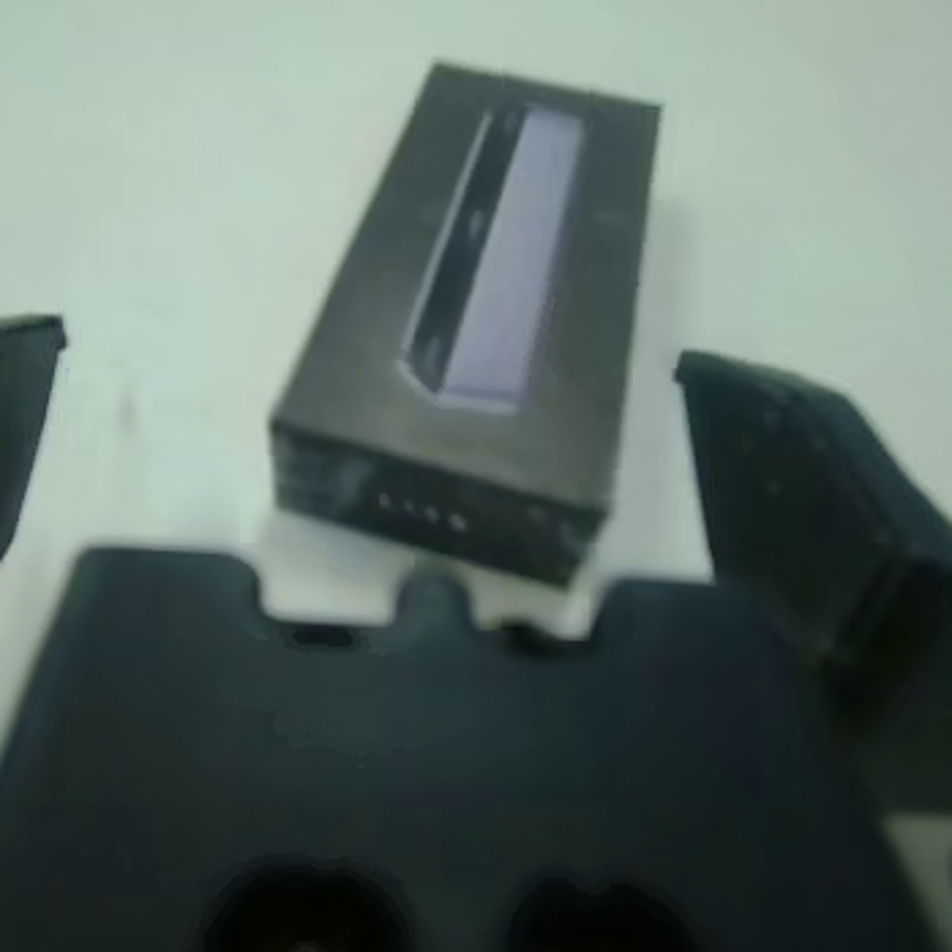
What gripper opening do I need for the box near (448, 413)? Tell me briefly. -> Something like 5.0cm.
